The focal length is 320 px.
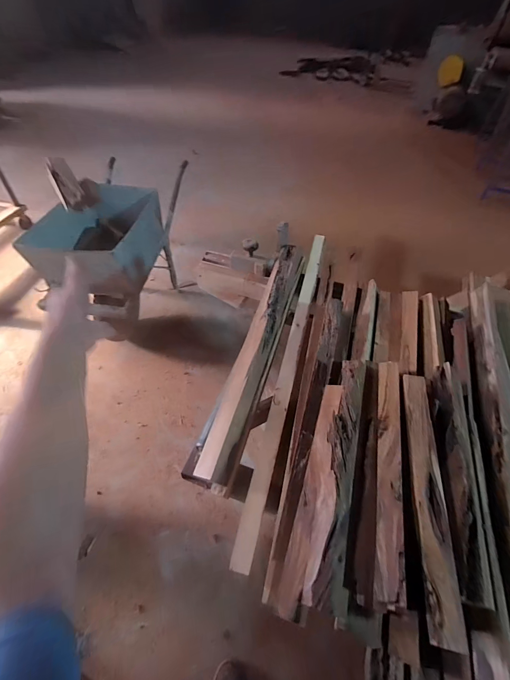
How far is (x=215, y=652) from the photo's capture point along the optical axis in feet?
3.45

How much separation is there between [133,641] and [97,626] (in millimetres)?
125

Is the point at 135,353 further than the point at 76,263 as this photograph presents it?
Yes

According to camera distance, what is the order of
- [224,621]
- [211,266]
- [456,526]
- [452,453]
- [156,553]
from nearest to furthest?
[456,526]
[452,453]
[211,266]
[224,621]
[156,553]

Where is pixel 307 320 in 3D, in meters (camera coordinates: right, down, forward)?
(0.132, -0.048, 0.793)

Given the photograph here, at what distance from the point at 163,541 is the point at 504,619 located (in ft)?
3.71

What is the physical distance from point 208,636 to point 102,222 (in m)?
1.87

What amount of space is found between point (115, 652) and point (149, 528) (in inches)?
13.69

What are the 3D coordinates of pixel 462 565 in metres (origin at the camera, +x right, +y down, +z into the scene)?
(0.272, 0.296, 0.415)

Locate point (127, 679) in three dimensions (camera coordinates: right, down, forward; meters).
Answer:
(-0.397, 1.058, 0.985)

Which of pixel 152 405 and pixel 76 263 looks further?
pixel 152 405

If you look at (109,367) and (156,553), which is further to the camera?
(109,367)

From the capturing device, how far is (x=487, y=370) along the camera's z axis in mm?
660

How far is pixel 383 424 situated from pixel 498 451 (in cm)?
23.1

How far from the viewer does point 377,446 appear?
0.51 metres

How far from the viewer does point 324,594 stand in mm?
401

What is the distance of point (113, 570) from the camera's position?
113.2 cm

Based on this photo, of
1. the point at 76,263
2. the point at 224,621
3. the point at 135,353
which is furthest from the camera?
the point at 135,353

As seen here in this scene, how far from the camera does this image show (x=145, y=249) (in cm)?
147.7

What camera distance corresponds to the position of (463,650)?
0.35 m

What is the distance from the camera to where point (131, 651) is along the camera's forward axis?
1023 mm

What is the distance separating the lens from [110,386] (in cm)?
167.2

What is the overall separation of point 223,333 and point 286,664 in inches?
57.27
